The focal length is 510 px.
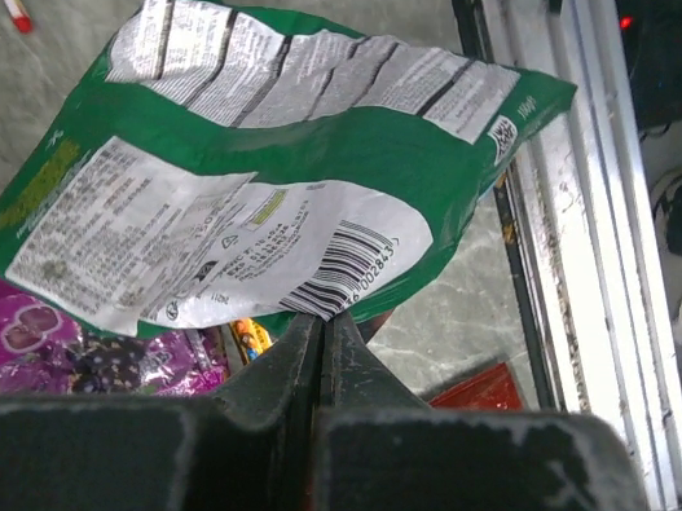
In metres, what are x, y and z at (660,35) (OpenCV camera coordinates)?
(0.479, -0.330, 0.741)

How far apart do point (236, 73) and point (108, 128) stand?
0.062 metres

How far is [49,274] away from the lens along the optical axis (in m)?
0.196

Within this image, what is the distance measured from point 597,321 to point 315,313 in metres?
0.315

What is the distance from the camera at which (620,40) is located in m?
0.345

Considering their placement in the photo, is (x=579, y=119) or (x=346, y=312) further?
(x=579, y=119)

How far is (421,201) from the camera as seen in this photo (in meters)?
0.150

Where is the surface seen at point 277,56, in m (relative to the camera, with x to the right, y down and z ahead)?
(-0.029, -0.093, 0.235)

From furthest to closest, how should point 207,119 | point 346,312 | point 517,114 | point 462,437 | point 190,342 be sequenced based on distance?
point 190,342, point 207,119, point 517,114, point 346,312, point 462,437

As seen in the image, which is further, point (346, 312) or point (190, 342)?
point (190, 342)

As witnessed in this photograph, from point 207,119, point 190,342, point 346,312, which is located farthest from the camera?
point 190,342

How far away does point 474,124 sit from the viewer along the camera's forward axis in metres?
0.173

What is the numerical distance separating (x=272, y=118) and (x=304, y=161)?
4.7 centimetres

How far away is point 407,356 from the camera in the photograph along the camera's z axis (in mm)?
373

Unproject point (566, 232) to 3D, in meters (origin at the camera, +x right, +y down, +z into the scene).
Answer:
(0.163, -0.017, 0.362)

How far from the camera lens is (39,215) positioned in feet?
0.682

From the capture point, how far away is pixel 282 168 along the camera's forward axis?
181 millimetres

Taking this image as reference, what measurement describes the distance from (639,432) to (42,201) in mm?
425

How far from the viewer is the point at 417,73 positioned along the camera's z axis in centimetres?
19.1

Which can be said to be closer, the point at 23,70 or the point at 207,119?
the point at 207,119

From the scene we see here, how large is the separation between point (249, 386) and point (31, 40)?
35.8cm

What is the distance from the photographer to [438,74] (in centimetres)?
18.9

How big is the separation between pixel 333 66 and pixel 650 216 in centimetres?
27.5
